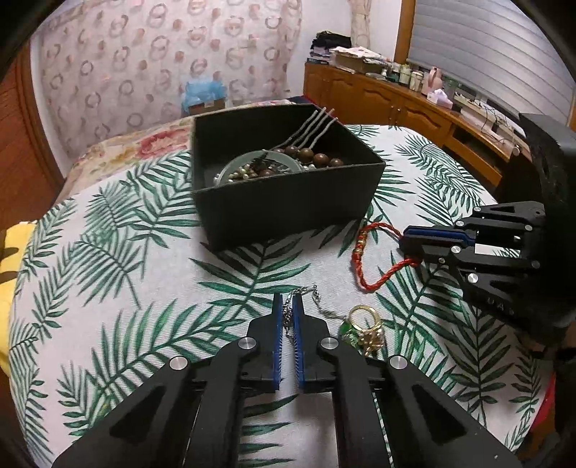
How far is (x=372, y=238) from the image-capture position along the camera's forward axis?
0.168 meters

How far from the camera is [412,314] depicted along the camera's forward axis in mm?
129

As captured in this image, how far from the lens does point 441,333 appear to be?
11.9 centimetres

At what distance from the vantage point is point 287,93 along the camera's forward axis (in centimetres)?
175.9

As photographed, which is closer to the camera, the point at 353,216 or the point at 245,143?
the point at 353,216

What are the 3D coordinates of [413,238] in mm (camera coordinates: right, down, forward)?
(94, -5, 147)

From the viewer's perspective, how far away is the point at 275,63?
58.46 inches

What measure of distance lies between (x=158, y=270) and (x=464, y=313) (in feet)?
0.772

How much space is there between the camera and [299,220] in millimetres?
154

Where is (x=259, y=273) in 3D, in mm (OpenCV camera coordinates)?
(-19, 19, 144)

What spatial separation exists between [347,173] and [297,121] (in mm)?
118

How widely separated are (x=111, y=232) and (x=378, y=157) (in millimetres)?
233

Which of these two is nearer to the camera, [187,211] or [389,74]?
[187,211]

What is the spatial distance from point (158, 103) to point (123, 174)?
1.799 meters

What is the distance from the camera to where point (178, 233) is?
16.0 cm

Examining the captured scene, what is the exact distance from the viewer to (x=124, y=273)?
0.135 metres

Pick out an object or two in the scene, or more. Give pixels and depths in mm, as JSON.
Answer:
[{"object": "black box", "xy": [288, 209], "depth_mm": 141}, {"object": "leaf-print tablecloth", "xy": [107, 252], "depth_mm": 144}]

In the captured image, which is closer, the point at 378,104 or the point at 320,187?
the point at 320,187
